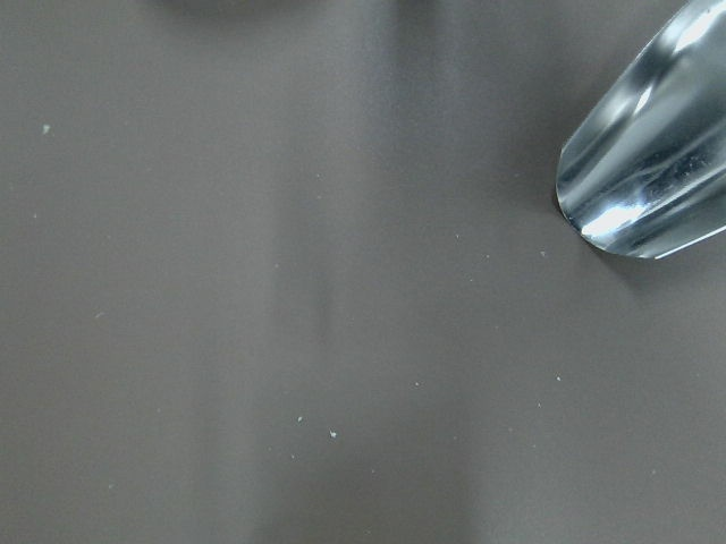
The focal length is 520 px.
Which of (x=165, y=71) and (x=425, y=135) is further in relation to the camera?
(x=165, y=71)

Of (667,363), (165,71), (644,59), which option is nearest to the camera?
(644,59)

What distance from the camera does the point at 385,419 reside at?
0.903 ft

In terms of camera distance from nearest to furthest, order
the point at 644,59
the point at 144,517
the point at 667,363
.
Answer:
1. the point at 644,59
2. the point at 667,363
3. the point at 144,517

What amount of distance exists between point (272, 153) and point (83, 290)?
0.136 m

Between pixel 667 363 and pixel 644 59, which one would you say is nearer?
pixel 644 59

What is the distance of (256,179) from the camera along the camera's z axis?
0.966 ft

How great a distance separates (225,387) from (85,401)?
8.3cm

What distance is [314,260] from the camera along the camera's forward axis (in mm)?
287

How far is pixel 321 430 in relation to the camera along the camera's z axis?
27.9 centimetres

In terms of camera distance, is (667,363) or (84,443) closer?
(667,363)

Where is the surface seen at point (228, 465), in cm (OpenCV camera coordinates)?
(-7.3, 10.6, 28.4)

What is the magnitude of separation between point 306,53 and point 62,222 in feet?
0.569

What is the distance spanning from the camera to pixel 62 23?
31.9cm

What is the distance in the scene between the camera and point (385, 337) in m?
0.279

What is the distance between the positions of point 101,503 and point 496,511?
8.45 inches

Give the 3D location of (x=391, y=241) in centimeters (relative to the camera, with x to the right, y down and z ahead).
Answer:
(1.5, -1.5, 28.2)

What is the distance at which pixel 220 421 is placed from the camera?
11.27 inches

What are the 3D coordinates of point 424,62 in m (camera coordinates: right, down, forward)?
(0.034, -0.114, 0.288)

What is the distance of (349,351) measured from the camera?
28.0 centimetres

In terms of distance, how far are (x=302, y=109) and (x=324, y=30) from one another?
0.048m

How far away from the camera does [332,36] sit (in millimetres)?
296

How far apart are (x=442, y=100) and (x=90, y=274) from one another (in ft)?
0.733
